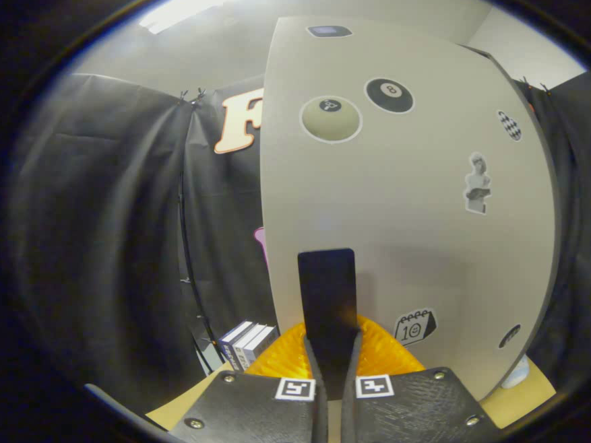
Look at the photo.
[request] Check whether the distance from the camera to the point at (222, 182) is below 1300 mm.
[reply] yes
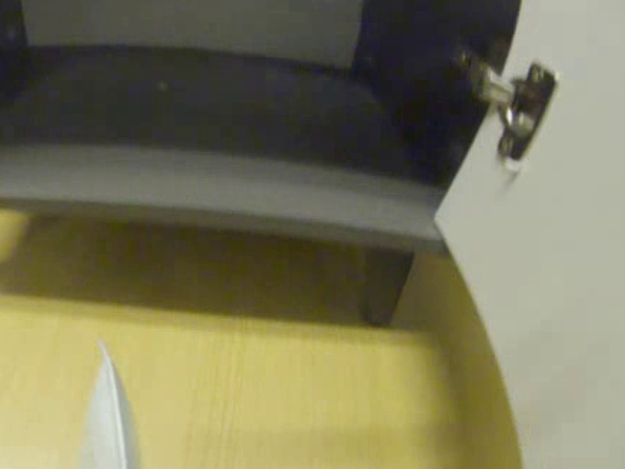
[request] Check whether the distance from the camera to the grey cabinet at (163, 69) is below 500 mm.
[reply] yes
